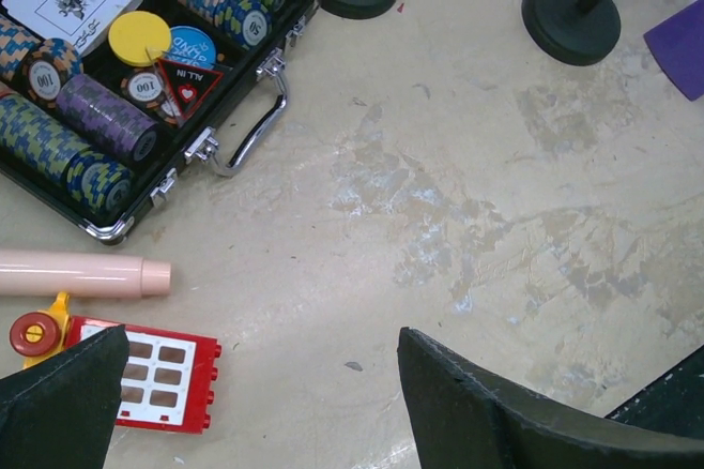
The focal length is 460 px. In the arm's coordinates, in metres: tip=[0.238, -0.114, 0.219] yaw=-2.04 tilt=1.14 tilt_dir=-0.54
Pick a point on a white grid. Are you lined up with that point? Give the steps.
White grid: at (149, 412)
Going straight down, the gripper lands at: (231, 372)
Gap right in the image ≈ -0.053 m
Gap up in the image ≈ -0.028 m
Image right, in the arm's axes = (cos(yaw), sin(yaw)) = (cos(-2.04), sin(-2.04)) = (-0.452, -0.892)
Image up, in the arm's axes = (-sin(yaw), cos(yaw)) = (0.892, -0.452)
Move = gap right × image right + gap up × image up = -0.053 × (-0.452, -0.892) + (-0.028) × (0.892, -0.452) = (-0.001, 0.060) m
Goal = tip + move = (0.238, -0.114) + (-0.001, 0.060) = (0.237, -0.054) m
Length of the move = √((-0.001)² + 0.060²) = 0.060 m
Lined up (within 0.02 m)? 0.060 ≥ 0.02, so no
